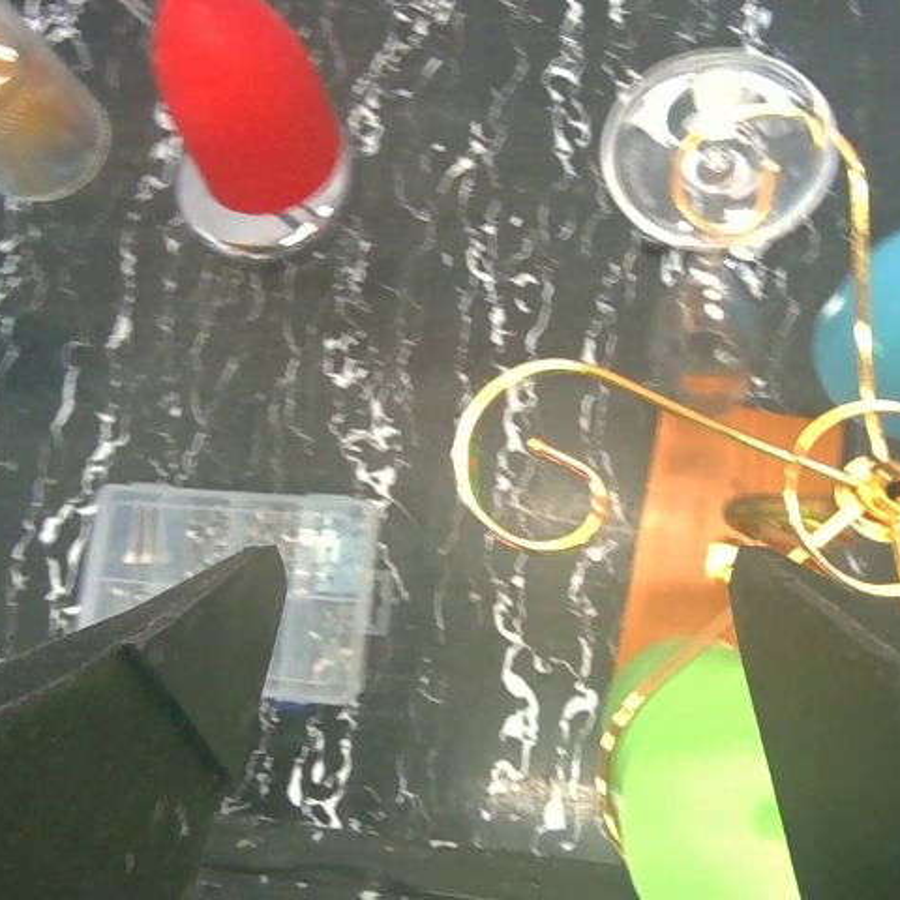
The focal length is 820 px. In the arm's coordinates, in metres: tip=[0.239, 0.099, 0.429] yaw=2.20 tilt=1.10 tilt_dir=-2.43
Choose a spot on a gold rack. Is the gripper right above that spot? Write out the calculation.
Gold rack: at (885, 488)
Spot straight below the gripper: (603, 620)
Gap right in the picture ≈ 0.095 m
Gap up in the picture ≈ 0.027 m
Picture right, in the arm's axes = (cos(yaw), sin(yaw)) = (cos(2.20), sin(2.20)) = (-0.589, 0.808)
Picture up, in the arm's axes = (-sin(yaw), cos(yaw)) = (-0.808, -0.589)
Move = gap right × picture right + gap up × picture up = 0.095 × (-0.589, 0.808) + 0.027 × (-0.808, -0.589) = (-0.078, 0.061) m
New position = tip + move = (0.239, 0.099) + (-0.078, 0.061) = (0.161, 0.160) m
Distance to move = √((-0.078)² + 0.061²) = 0.099 m
Lined up (within 0.02 m)? 0.099 ≥ 0.02, so no
